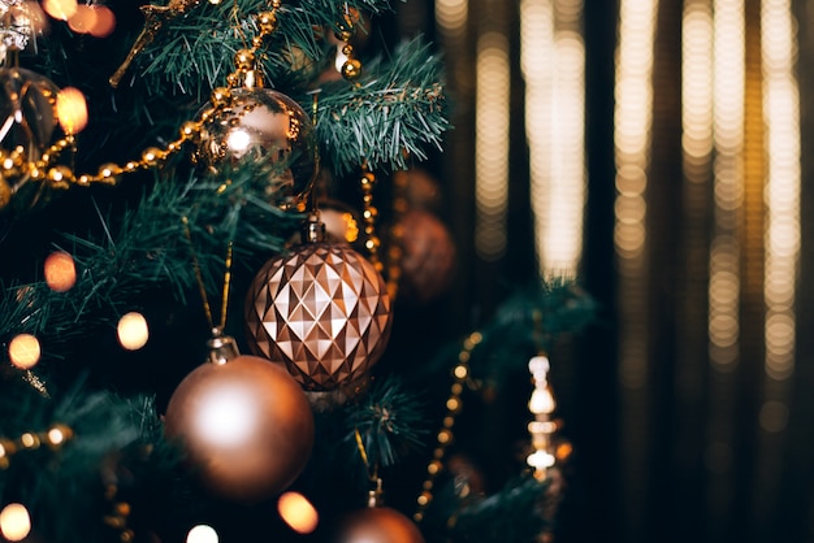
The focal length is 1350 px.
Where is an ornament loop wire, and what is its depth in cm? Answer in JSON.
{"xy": [202, 282], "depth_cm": 51.8}
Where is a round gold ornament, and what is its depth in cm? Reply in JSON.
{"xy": [242, 426], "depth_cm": 50.8}
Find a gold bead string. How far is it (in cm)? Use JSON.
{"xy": [447, 424], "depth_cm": 67.9}
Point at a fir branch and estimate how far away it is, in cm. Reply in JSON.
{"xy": [523, 330], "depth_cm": 70.4}
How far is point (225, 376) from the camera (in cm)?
51.5
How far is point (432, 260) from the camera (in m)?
0.762
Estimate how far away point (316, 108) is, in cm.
58.9
